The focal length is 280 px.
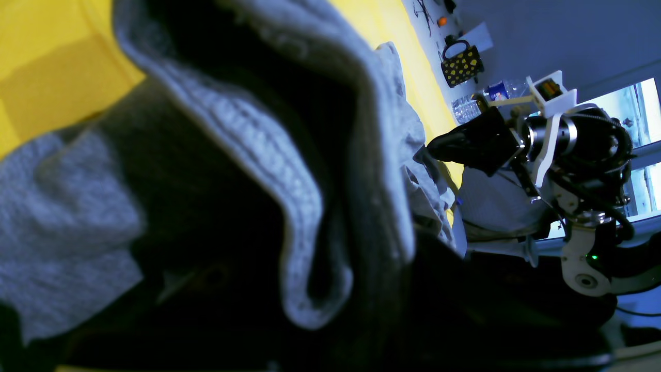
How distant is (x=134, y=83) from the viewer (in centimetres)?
12.3

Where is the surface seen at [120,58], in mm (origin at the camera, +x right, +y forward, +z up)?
(-94, 121, 57)

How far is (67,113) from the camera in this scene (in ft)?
0.339

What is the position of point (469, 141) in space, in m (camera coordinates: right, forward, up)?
(0.156, 0.328, 0.055)

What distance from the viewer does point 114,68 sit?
0.118 meters

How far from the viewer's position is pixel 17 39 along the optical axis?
0.096 m

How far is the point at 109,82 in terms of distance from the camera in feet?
0.379

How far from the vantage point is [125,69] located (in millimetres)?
121

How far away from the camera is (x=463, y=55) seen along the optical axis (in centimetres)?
83.2

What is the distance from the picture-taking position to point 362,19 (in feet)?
1.249

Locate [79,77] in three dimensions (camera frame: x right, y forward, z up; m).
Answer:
(-0.100, 0.108, 0.043)

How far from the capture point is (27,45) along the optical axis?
0.098 m
